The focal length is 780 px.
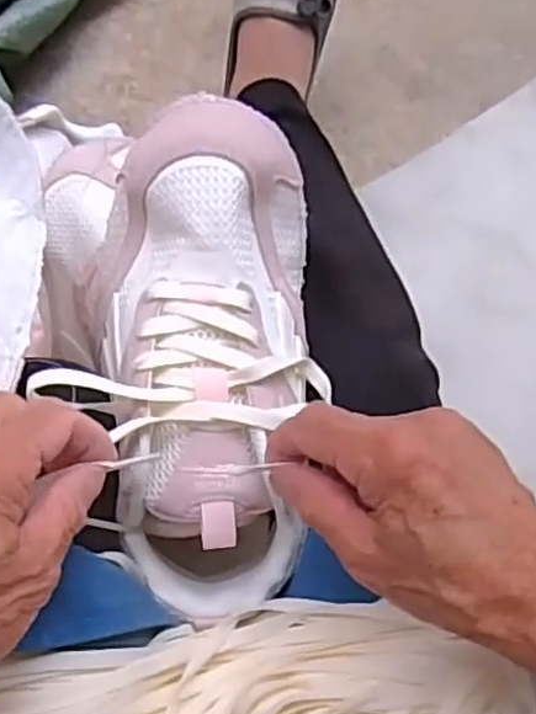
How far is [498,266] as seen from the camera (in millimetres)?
770

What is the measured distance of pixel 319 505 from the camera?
299 millimetres

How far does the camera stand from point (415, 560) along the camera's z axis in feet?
0.870

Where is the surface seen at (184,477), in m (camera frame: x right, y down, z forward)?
(-0.039, 0.056, 0.350)

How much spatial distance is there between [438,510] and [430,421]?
0.034m

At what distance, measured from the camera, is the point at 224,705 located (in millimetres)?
334

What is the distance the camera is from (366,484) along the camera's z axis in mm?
278

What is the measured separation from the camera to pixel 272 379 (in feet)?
1.230

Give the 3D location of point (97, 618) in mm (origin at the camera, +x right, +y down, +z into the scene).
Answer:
(-76, 116, 327)

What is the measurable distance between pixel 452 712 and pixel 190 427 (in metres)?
0.169

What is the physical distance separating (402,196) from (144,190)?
0.457 metres

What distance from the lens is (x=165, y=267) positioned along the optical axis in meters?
0.374

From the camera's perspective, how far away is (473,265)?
770 mm

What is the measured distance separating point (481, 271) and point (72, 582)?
551 mm

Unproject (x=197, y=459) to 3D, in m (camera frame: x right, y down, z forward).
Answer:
(-0.033, 0.049, 0.355)

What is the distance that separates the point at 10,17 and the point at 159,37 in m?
0.156

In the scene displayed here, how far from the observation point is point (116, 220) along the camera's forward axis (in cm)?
39.9
